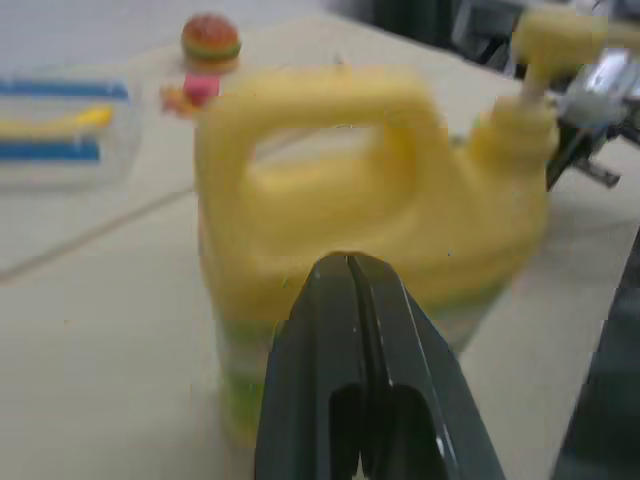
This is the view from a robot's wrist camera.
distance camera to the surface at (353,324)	6.5 centimetres
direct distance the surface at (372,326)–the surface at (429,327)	1.1 centimetres
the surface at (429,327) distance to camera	6.8 centimetres
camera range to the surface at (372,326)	6.5 centimetres
